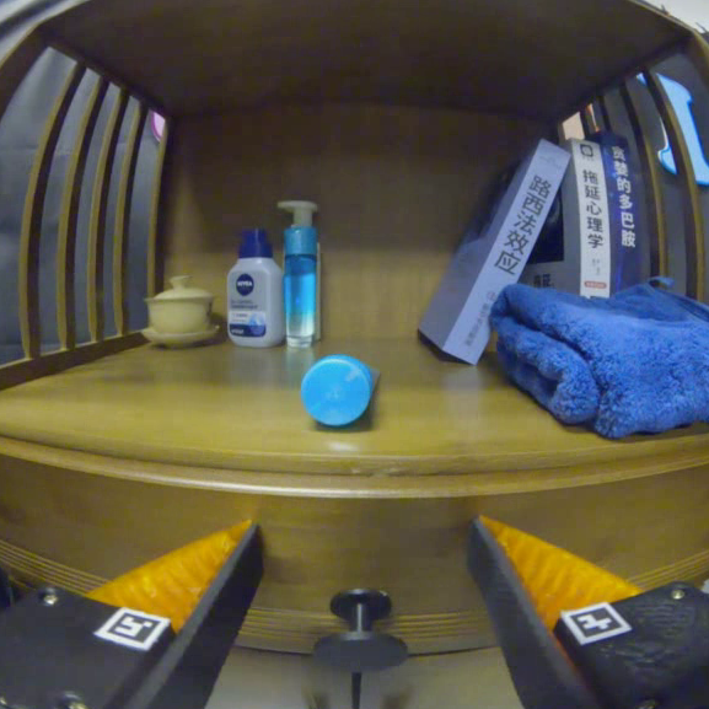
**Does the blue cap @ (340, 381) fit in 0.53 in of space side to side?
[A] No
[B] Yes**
[A]

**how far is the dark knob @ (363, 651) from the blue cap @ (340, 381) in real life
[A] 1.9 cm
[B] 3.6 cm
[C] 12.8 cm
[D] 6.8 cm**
[C]

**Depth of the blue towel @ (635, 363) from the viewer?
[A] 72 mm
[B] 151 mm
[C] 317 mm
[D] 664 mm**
[B]

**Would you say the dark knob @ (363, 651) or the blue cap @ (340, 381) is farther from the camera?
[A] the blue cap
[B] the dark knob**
[A]

